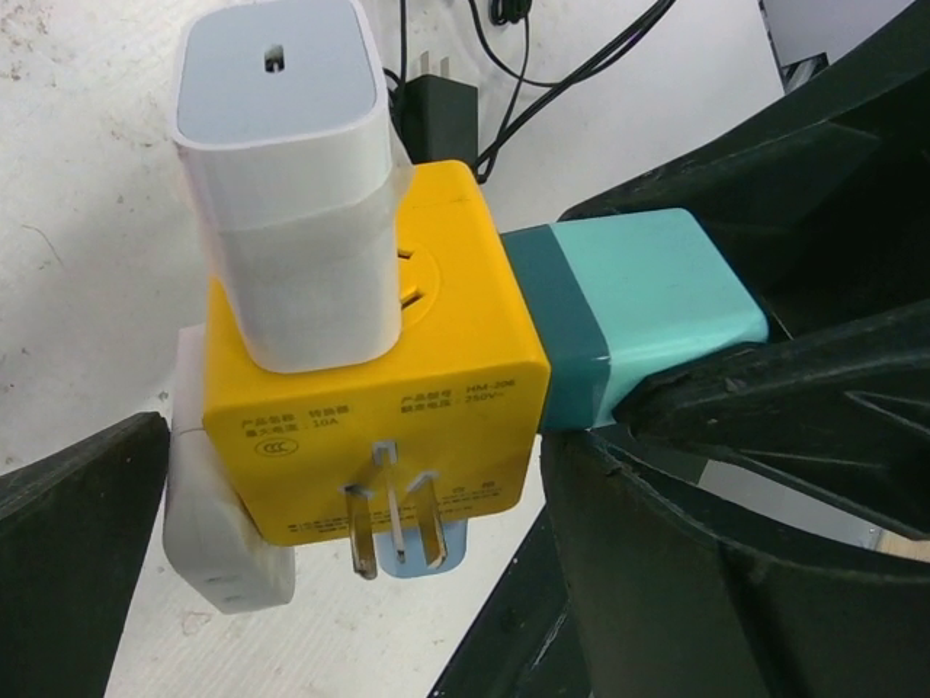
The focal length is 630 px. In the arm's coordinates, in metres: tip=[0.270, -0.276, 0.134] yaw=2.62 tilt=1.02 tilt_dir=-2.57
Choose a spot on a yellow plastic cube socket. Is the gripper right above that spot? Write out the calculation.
Yellow plastic cube socket: at (387, 364)
Going straight down, the gripper lands at: (352, 428)
Gap right in the image ~ -0.022 m (as if seen from straight overhead; perspective puts the point's pixel right of the landing spot)
Gap up in the image ~ 0.018 m
Image right, in the arm's axes = (cos(yaw), sin(yaw)) = (cos(2.62), sin(2.62)) = (-0.867, 0.498)
Image up, in the arm's axes = (-sin(yaw), cos(yaw)) = (-0.498, -0.867)
Move = gap right * image right + gap up * image up = -0.022 * (-0.867, 0.498) + 0.018 * (-0.498, -0.867) = (0.010, -0.027) m
New position = tip + move = (0.270, -0.276) + (0.010, -0.027) = (0.280, -0.303) m
Distance to move = sqrt(0.010**2 + (-0.027)**2) = 0.029 m
Lined up (within 0.02 m)? 0.029 >= 0.02, so no
